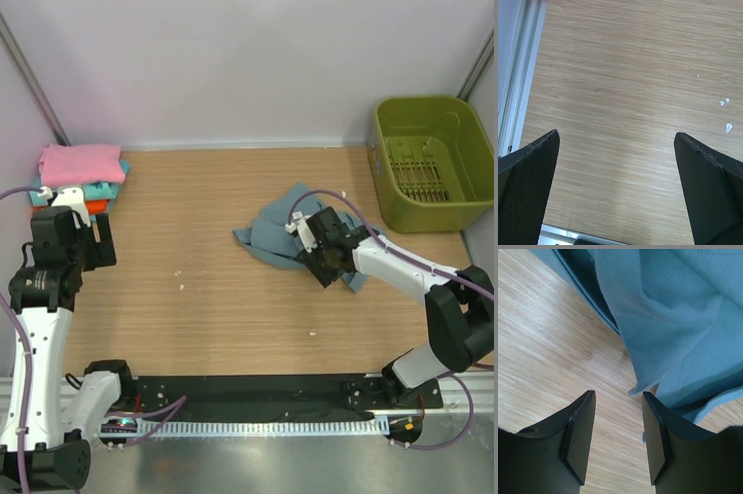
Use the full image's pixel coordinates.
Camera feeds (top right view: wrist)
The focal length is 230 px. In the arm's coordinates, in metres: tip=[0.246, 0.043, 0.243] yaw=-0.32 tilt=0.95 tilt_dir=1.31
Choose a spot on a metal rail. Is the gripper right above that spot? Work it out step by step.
Metal rail: at (520, 84)
Where the gripper would land: (632, 129)
Error right in the image ≈ -0.211 m
Error up in the image ≈ 0.083 m
Image right, in the arm's axes = (cos(yaw), sin(yaw)) = (cos(-0.32), sin(-0.32)) = (0.949, -0.315)
Image up, in the arm's axes = (-sin(yaw), cos(yaw)) = (0.315, 0.949)
Move = error right × image right + error up × image up = -0.211 × (0.949, -0.315) + 0.083 × (0.315, 0.949) = (-0.174, 0.145) m
Goal = tip + move = (0.246, 0.043) + (-0.174, 0.145) = (0.072, 0.188) m
Distance to move = √((-0.174)² + 0.145²) = 0.226 m
Lined up (within 0.02 m)? 0.226 ≥ 0.02, so no
